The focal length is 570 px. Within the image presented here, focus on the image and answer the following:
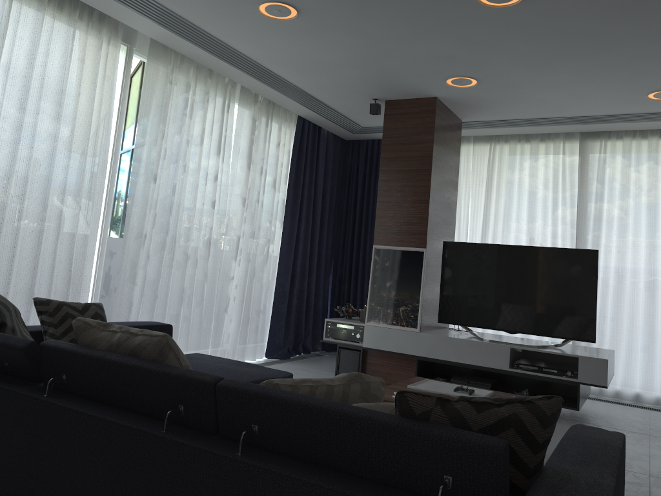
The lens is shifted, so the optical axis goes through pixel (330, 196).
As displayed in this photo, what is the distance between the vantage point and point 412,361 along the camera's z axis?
4.78m

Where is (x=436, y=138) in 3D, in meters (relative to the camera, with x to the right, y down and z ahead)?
(0.94, -0.52, 5.06)

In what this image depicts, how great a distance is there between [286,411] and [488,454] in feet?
1.75

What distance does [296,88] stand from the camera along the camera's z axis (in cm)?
515

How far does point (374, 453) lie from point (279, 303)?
4.58m

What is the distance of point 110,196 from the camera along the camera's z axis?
4.21 meters

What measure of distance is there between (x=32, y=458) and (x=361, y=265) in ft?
16.4

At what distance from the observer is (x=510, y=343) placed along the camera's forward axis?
14.6 ft

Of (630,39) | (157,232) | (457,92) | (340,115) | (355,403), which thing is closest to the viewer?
(355,403)

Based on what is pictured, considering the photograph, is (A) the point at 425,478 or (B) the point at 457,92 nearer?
(A) the point at 425,478

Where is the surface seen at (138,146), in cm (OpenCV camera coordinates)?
(-144, -38, 427)

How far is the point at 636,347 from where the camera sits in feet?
17.4

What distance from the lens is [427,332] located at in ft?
15.7

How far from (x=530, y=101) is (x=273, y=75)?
7.35 feet

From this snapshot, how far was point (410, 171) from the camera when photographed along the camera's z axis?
5059 mm

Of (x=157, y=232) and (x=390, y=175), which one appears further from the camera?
(x=390, y=175)

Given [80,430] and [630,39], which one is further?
[630,39]

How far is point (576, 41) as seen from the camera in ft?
12.1

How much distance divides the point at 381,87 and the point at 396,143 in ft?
1.77

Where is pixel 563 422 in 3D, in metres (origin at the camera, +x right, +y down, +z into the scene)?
(1.72, 1.66, 4.21)

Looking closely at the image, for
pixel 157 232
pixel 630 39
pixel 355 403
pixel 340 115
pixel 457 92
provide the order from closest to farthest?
1. pixel 355 403
2. pixel 630 39
3. pixel 157 232
4. pixel 457 92
5. pixel 340 115

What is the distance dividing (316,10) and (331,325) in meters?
2.86

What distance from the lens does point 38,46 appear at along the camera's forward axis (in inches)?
141
